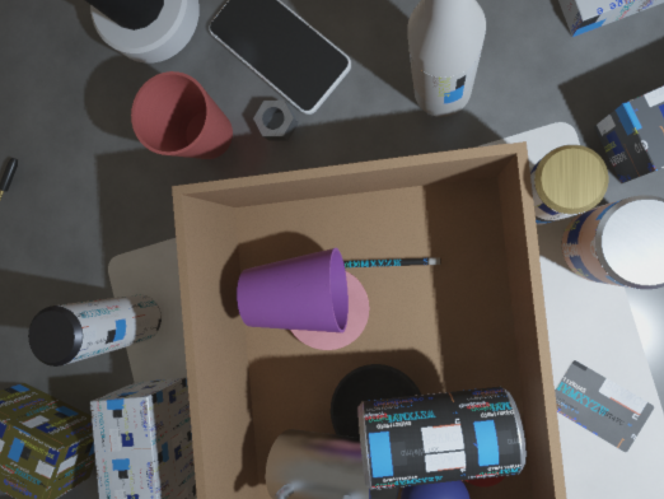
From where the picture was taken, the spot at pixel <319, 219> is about 53.0 centimeters away.
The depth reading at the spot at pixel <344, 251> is 52.4 centimeters.
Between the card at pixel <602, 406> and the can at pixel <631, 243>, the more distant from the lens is the card.
